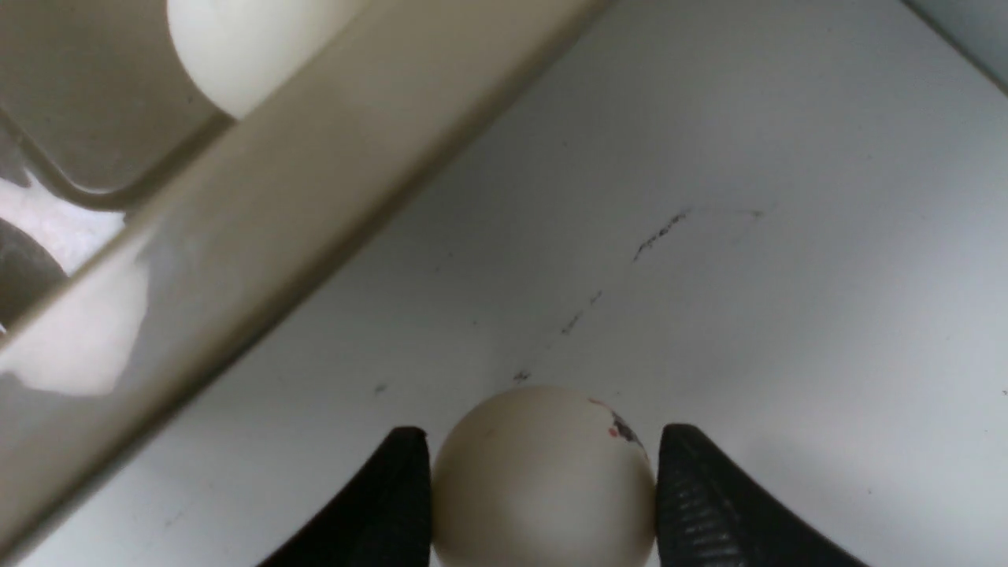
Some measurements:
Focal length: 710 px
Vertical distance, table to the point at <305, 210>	0.090 metres
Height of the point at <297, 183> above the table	0.091 metres
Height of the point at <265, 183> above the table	0.091 metres
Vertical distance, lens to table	0.150 metres
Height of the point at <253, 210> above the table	0.091 metres
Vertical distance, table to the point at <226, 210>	0.091 metres
